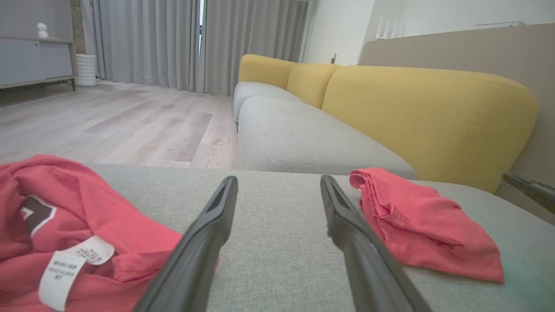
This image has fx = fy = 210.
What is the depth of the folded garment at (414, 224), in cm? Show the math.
Actual size ≈ 17.4 cm
Edge pixels: (359, 204), (500, 256)
Size in pixels = √((500 − 359)² + (256 − 204)²) = 150 px
Distance from the camera = focal length × actual size ÷ size in pixels = 210 × 17.4 ÷ 150 = 24.4 cm
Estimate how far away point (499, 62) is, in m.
0.788
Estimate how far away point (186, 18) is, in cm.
289.7
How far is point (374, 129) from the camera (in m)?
1.015
